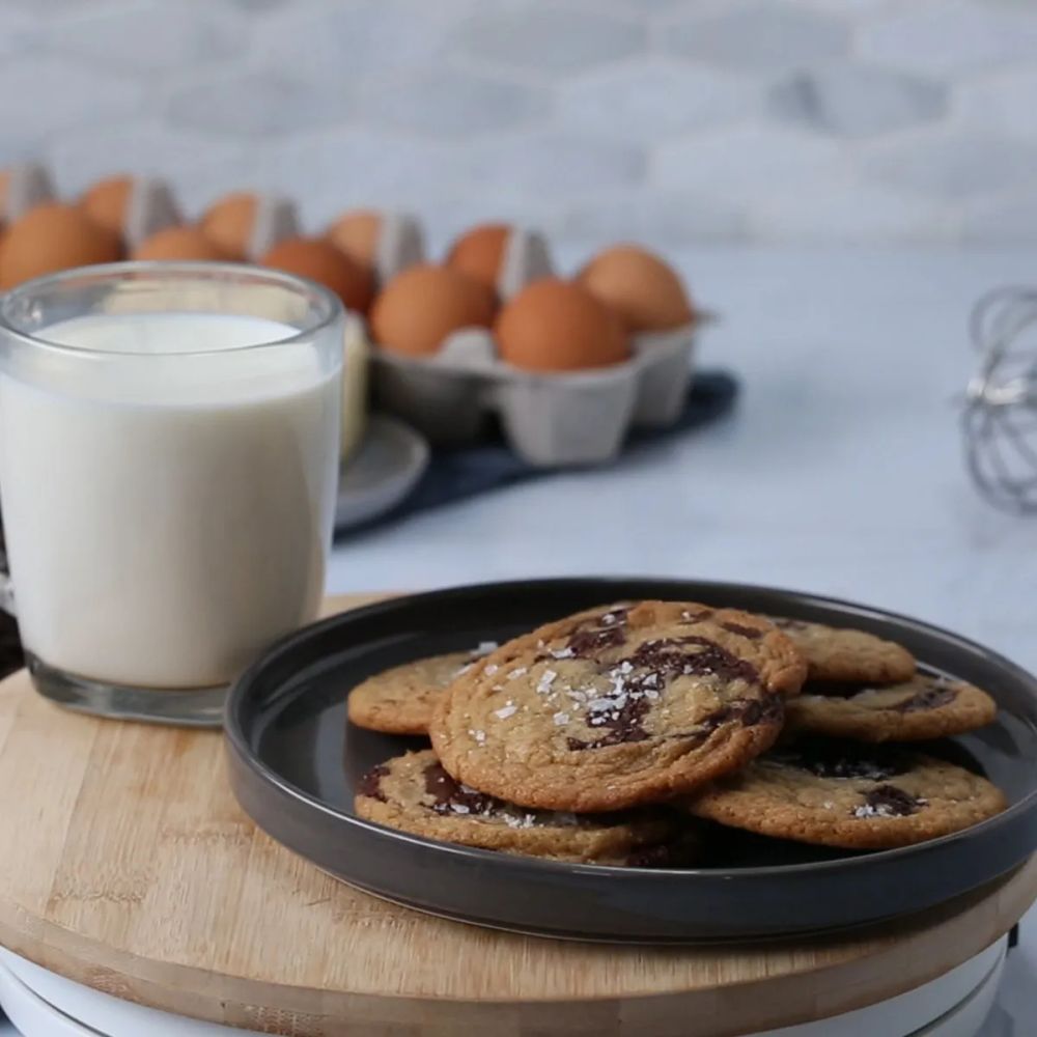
Q1. Tell me the actual length of the melted chocolate chunk @ [692, 661]. Reply in plain English.
A1. At its longest, the melted chocolate chunk @ [692, 661] measures roughly 2.9 cm.

Q2. What's the camera depth reading for the brown egg @ [559, 329]? Reply in plain English.
A2. The camera is separated from the brown egg @ [559, 329] by 96.4 cm.

Q3. Length of the chocolate chip cookie @ [616, 707] (longest side)? Reply in plain English.
A3. The true length of the chocolate chip cookie @ [616, 707], not its pixel size, is 8.8 cm.

